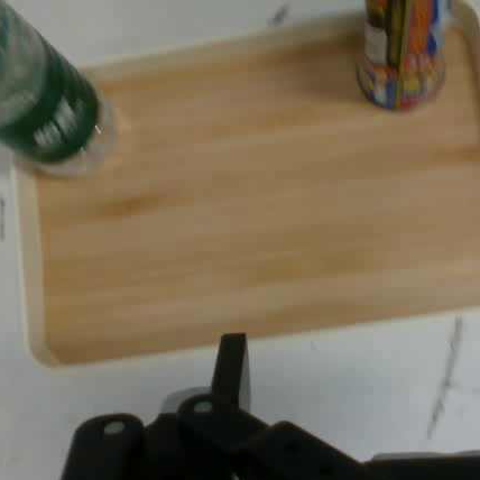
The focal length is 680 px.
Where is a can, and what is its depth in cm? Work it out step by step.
Pixel: (406, 51)
Edge pixels: (365, 47), (437, 57)
Size in the image = √((437 − 365)² + (57 − 47)²) = 73 px
Real size ≈ 4.0 cm
Distance from the camera = focal length × real size ÷ size in the image = 680 × 4.0 ÷ 73 = 37.3 cm
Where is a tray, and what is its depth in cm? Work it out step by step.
Pixel: (262, 213)
Edge pixels: (239, 38), (282, 333)
Size in the image = √((282 − 239)² + (333 − 38)²) = 298 px
Real size ≈ 18.7 cm
Distance from the camera = focal length × real size ÷ size in the image = 680 × 18.7 ÷ 298 = 42.7 cm
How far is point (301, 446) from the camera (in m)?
0.113
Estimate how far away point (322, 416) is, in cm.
39.6
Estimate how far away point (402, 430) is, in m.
0.389
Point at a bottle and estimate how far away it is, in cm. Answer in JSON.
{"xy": [21, 90], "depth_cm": 33.1}
